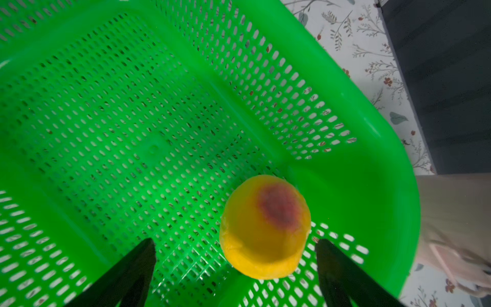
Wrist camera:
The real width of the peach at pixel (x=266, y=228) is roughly 6 cm.
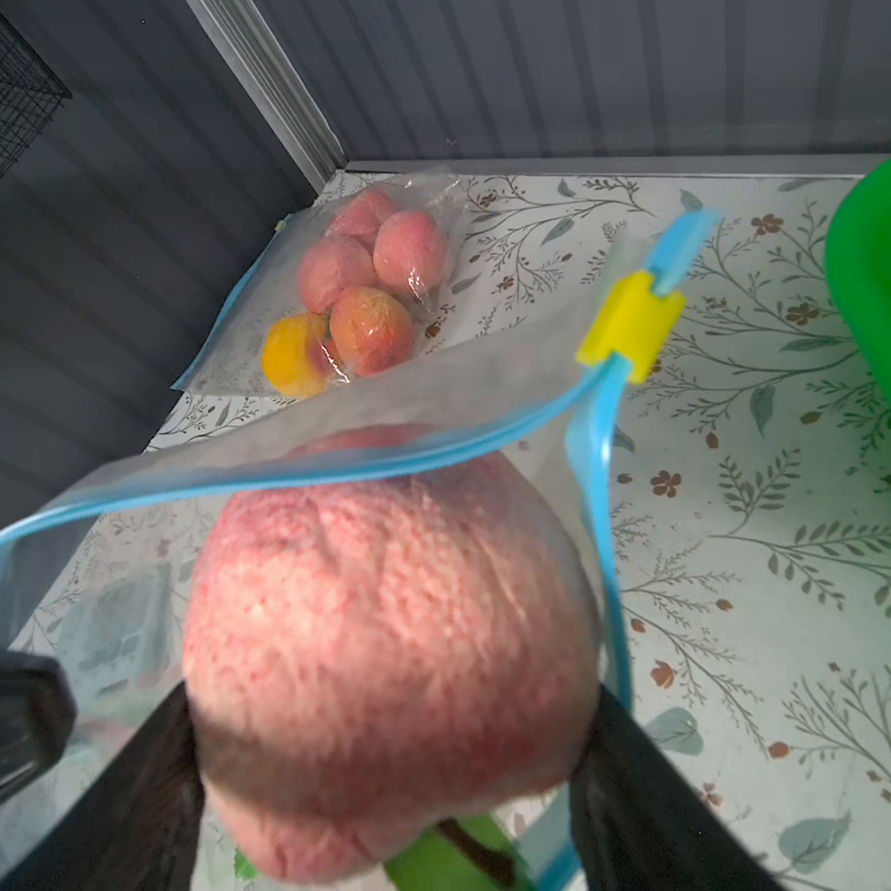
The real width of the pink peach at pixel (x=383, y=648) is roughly 6 cm.
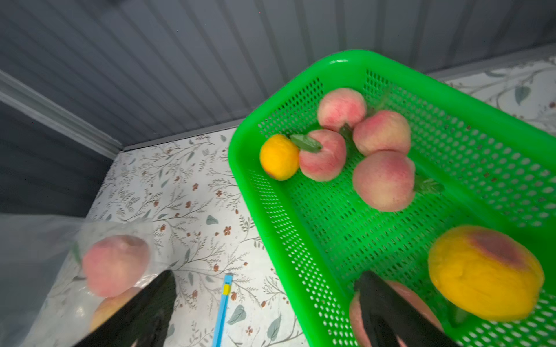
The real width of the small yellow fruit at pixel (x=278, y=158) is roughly 7 cm.
